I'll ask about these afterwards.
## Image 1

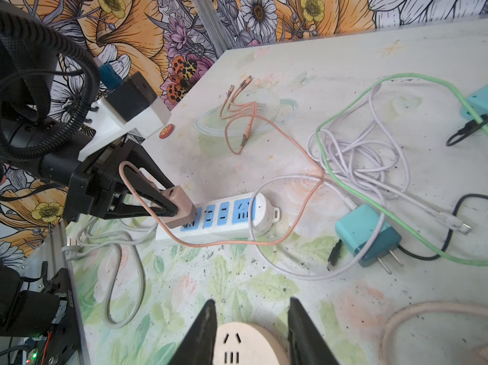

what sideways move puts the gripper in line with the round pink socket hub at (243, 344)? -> Left by 0.6 centimeters.
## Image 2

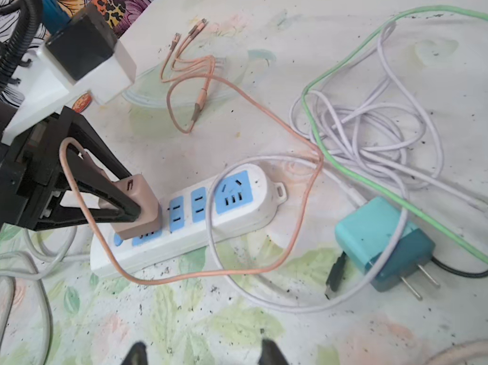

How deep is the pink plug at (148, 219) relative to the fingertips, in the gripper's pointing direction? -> About 16.8 centimeters.
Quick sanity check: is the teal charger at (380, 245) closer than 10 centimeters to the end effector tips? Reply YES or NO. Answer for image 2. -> NO.
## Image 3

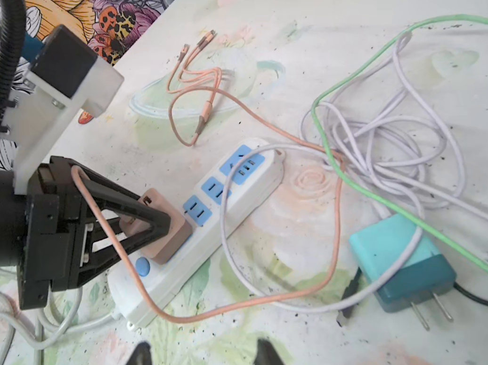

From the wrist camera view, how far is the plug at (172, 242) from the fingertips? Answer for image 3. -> About 16.6 centimeters.
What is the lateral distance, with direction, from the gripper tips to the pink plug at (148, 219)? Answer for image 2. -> Left by 4.3 centimeters.
